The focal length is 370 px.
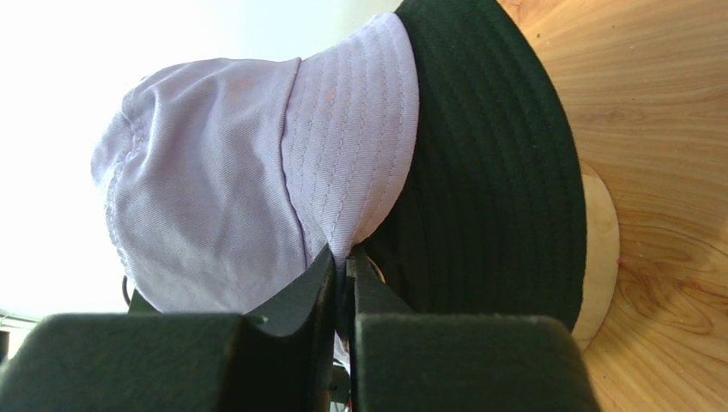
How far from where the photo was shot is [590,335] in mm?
193

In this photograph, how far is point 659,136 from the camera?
183 mm

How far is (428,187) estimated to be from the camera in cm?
14.0

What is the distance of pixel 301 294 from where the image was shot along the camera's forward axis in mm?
91

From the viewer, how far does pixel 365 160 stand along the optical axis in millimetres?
133

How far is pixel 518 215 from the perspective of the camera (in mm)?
136

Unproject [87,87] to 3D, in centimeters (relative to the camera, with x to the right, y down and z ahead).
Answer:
(-60.1, -25.4, 80.2)

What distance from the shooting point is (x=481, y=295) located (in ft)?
0.480

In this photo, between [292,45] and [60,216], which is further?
[60,216]

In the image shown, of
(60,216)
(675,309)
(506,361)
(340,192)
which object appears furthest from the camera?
(60,216)

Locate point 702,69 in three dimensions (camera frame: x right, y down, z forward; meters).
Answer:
(0.159, -0.062, 0.169)

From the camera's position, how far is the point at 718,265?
0.472 ft

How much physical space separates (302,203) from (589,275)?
0.156 metres

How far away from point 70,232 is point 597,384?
108.4 centimetres

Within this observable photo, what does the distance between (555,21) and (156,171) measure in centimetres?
32.4

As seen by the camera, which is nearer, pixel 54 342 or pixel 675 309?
pixel 54 342
